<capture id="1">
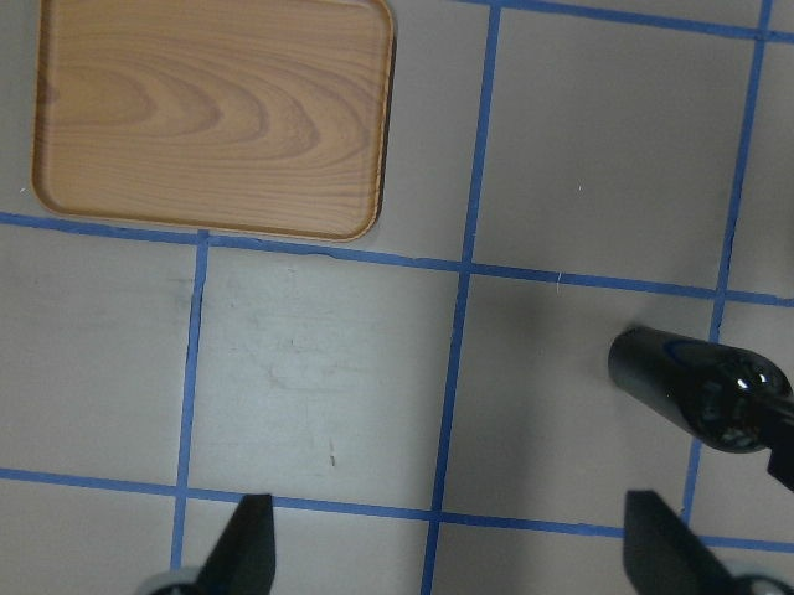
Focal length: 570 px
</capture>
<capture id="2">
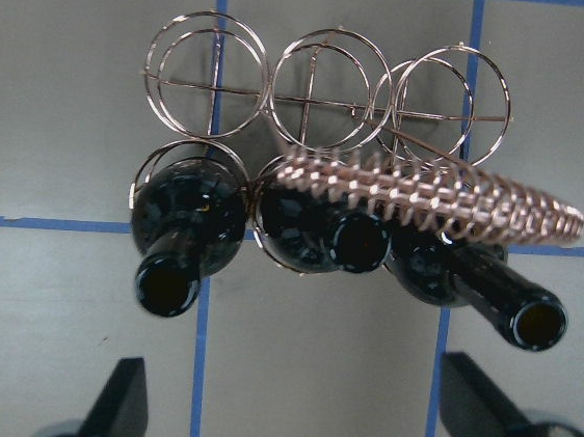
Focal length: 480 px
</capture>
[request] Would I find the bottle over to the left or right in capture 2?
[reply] left
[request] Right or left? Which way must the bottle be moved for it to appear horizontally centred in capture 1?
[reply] left
